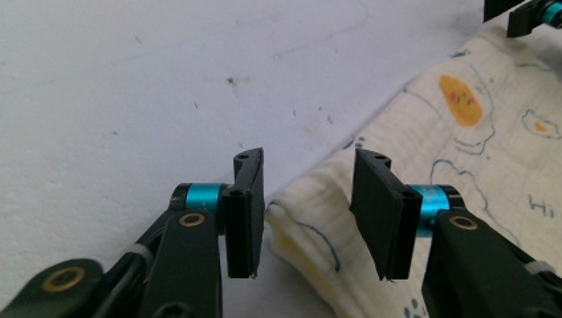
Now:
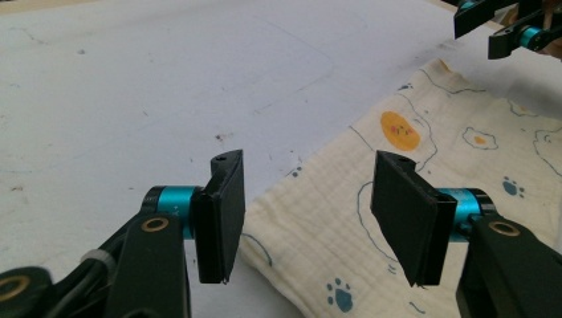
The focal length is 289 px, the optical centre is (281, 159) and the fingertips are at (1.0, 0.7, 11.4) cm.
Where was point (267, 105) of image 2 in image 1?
[291, 49]
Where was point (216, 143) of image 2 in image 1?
[228, 88]
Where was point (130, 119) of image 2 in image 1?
[118, 45]
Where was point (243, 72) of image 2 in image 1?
[262, 6]
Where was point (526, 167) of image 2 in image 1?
out of view
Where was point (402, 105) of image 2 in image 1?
[462, 69]
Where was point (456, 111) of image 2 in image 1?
[520, 88]
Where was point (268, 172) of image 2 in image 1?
[291, 131]
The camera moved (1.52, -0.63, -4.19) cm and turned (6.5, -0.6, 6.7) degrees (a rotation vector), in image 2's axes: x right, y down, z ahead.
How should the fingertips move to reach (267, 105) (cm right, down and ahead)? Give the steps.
Match in image 1: (291, 49)
Lens distortion: small
With the camera's turn undone = (291, 49) rotated by (-6.5, 0.6, -6.7) degrees = (283, 84)
Disparity in y = 84 - 105 = -21 px
Pixels from centre = 84 - 159 = -75 px
Depth = (focal length · move down - pixels from centre · move ahead) / disparity = (289 · (-0.63) - (-75) · (-4.19)) / (-21) = (-182.07 - 314.25) / (-21) = -496.32 / (-21) = 23.6 cm
Right of the camera = (x - centre x) · depth / focal length = (267 - 281) · 23.6 / 289 = -1.1 cm
Down from the camera = (y - centre y) · depth / focal length = (105 - 159) · 23.6 / 289 = -4.4 cm
From the fingertips = (right, down, depth) - fingertips = (-1.1, -4.4, 23.6) - (1.0, 0.7, 11.4) = (-2.1, -5.1, 12.2) cm
If I closed now, would that point be between the fingertips? no
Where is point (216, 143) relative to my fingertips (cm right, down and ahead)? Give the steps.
Match in image 1: (228, 88)
Lens distortion: small
With the camera's turn undone = (228, 88) rotated by (-6.5, 0.6, -6.7) degrees = (226, 128)
Disparity in y = 128 - 143 = -15 px
Pixels from centre = 128 - 159 = -31 px
Depth = (focal length · move down - pixels from centre · move ahead) / disparity = (289 · (-0.63) - (-31) · (-4.19)) / (-15) = (-182.07 - 129.89) / (-15) = -311.96 / (-15) = 20.8 cm
Right of the camera = (x - centre x) · depth / focal length = (216 - 281) · 20.8 / 289 = -4.7 cm
Down from the camera = (y - centre y) · depth / focal length = (143 - 159) · 20.8 / 289 = -1.2 cm
From the fingertips = (right, down, depth) - fingertips = (-4.7, -1.2, 20.8) - (1.0, 0.7, 11.4) = (-5.7, -1.9, 9.4) cm
If I closed now, would that point be between the fingertips? no
